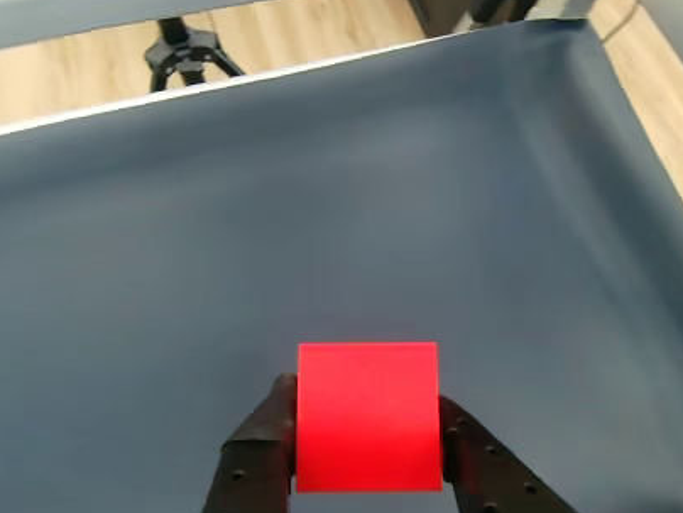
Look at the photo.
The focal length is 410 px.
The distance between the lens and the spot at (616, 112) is 28.8 centimetres.
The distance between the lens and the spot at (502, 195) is 26.3 centimetres.
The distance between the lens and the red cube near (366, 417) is 11.1 centimetres.
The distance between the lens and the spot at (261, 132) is 27.3 centimetres.
